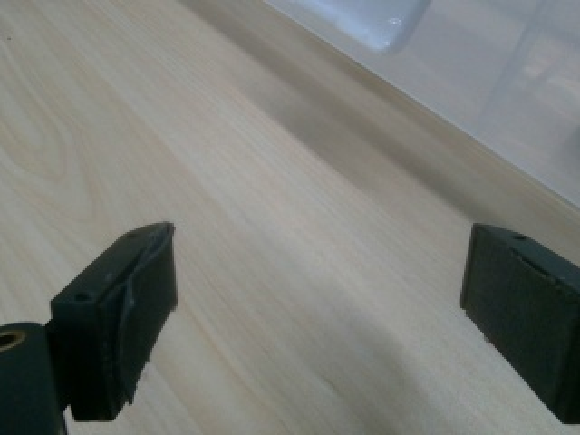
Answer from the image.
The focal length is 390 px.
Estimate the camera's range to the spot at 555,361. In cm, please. About 7.1 centimetres.
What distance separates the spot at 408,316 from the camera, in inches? Roughly 5.7 inches.
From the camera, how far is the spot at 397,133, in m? 0.182 metres or so.
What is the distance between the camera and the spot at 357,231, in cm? I'd estimate 16.0 centimetres.
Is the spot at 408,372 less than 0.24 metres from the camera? yes
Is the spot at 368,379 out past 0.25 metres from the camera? no
